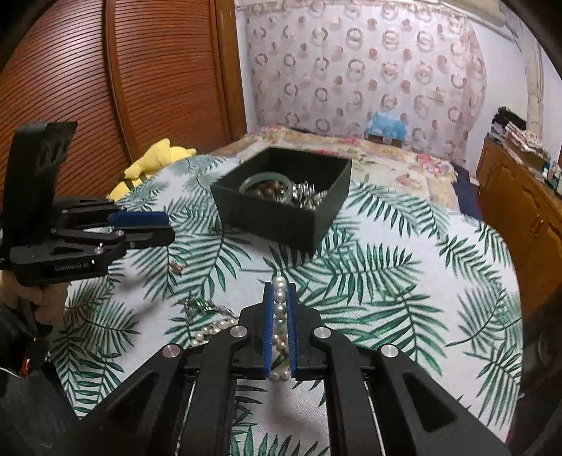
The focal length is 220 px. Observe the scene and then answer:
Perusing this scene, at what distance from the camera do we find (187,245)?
0.248 metres

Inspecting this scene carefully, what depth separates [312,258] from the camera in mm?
216

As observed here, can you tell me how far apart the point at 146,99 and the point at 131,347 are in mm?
1078

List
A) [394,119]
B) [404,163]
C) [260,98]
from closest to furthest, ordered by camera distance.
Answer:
[404,163]
[394,119]
[260,98]

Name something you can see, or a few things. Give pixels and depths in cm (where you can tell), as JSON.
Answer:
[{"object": "green-stone brooch", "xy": [200, 305], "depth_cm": 18.6}, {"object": "pearl necklace", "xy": [280, 309]}]

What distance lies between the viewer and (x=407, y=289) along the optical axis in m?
0.176

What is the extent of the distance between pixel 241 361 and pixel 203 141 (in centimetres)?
135.0

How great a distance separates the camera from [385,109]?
60.80 inches

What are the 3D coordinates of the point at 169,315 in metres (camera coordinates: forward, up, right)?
(0.178, -0.075, -0.104)

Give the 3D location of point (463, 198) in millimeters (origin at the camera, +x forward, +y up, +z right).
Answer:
(770, 192, 914)

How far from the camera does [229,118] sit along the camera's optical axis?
130.0 centimetres

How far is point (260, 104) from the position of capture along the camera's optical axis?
6.720 ft

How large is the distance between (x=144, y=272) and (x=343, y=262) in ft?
0.742

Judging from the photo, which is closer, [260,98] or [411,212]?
[411,212]

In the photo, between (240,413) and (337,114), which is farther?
(337,114)

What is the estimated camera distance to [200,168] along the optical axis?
41.1 cm

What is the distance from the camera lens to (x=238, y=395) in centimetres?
12.6

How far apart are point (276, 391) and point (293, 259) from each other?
0.420 feet
